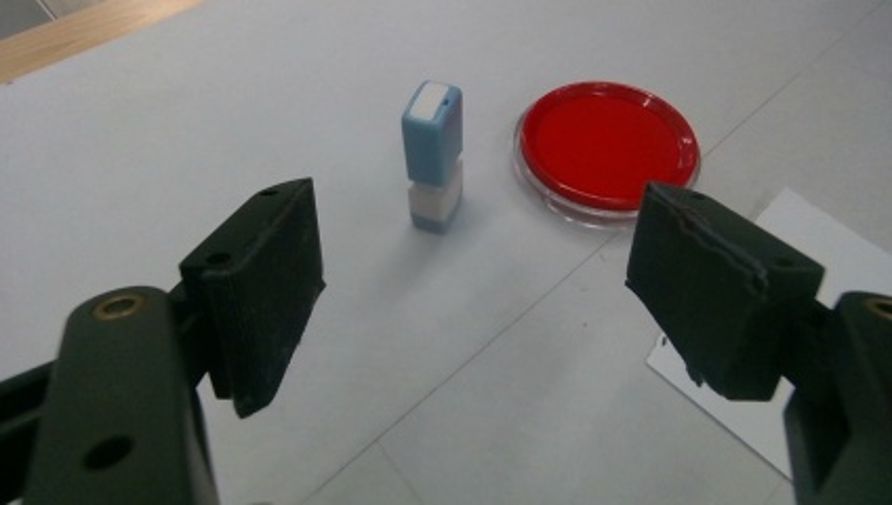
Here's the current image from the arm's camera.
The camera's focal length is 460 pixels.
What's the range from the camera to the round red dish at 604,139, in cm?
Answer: About 20.2cm
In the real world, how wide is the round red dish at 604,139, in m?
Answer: About 0.076m
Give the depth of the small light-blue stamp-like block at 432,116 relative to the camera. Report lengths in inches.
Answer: About 5.8in
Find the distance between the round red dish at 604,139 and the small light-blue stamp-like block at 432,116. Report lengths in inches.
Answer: About 3.7in
